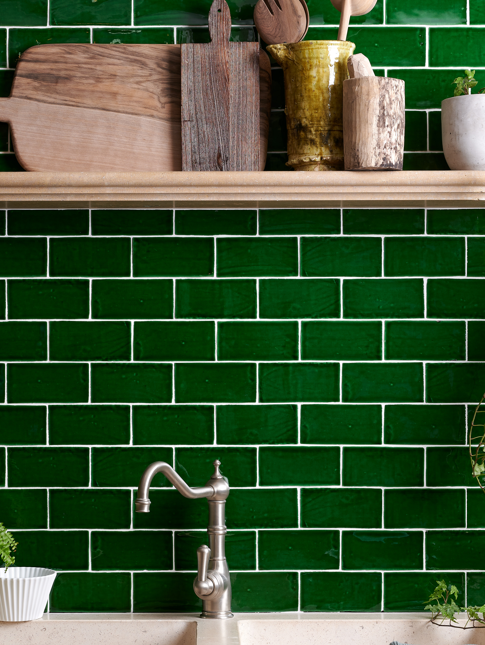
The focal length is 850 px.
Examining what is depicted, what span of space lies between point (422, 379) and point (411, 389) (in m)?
0.03

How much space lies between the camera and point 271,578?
175 cm

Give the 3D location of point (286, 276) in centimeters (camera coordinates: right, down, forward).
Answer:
(9, -10, 176)

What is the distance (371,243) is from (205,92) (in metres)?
0.46

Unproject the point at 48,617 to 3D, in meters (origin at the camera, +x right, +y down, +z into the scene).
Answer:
(-0.39, 0.60, 1.74)

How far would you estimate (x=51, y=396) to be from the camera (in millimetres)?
1774

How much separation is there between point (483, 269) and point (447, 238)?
10cm

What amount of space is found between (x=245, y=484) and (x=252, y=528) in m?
0.09

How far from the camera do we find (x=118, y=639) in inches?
66.8

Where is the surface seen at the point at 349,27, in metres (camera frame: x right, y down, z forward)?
(0.23, -0.62, 1.76)

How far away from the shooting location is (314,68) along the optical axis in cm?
163

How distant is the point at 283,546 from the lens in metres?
1.76

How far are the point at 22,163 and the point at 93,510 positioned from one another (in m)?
0.73

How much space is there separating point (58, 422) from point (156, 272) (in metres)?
0.37

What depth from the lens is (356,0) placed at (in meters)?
1.66

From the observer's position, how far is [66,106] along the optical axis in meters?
1.74

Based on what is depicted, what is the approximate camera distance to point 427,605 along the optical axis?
1704 mm

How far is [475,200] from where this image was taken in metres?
1.65
